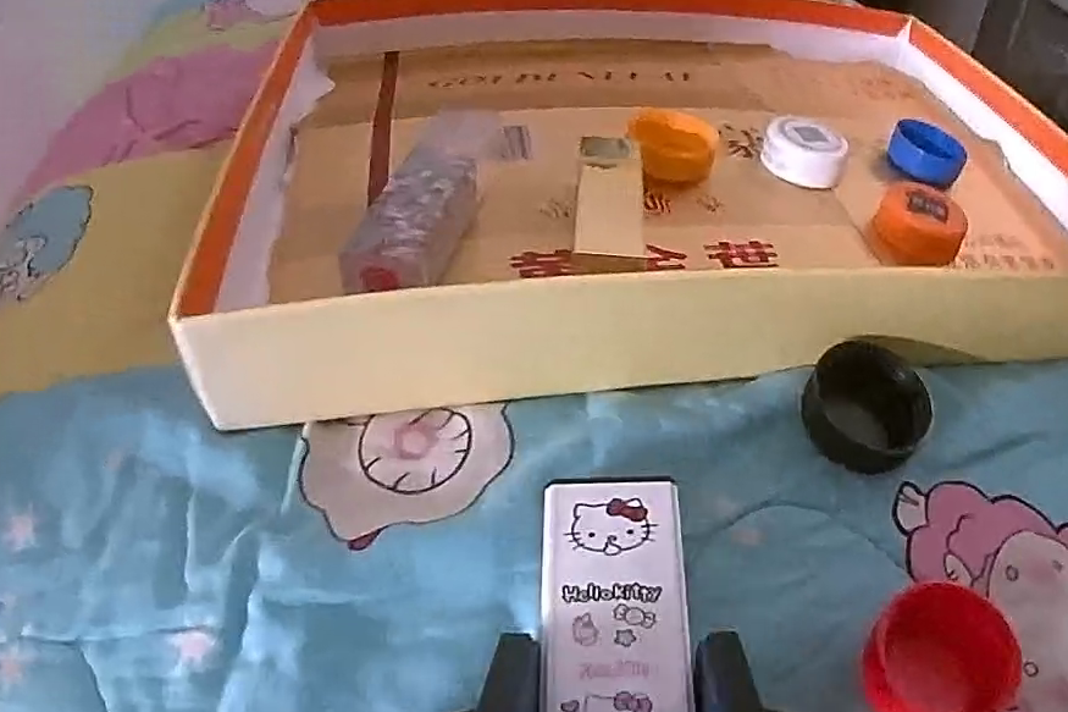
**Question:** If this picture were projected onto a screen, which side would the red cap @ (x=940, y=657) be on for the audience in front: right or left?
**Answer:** right

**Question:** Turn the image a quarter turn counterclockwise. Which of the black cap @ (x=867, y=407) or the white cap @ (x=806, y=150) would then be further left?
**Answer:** the white cap

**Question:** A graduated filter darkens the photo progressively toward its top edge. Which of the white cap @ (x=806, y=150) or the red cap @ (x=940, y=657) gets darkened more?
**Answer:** the white cap

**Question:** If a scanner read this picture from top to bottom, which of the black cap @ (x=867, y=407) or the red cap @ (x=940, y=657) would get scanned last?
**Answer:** the red cap

